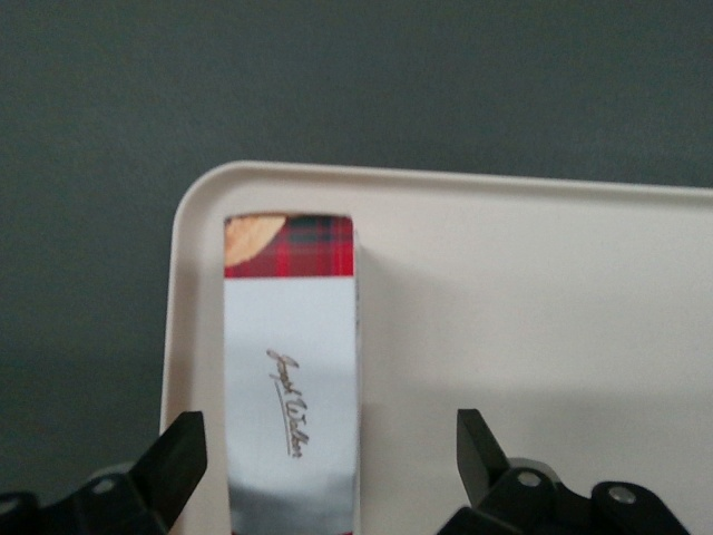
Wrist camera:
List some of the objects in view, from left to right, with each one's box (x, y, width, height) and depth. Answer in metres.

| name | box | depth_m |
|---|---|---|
| beige plastic tray | [162, 163, 551, 372] | 0.205 |
| white rectangular box | [224, 214, 135, 321] | 0.117 |

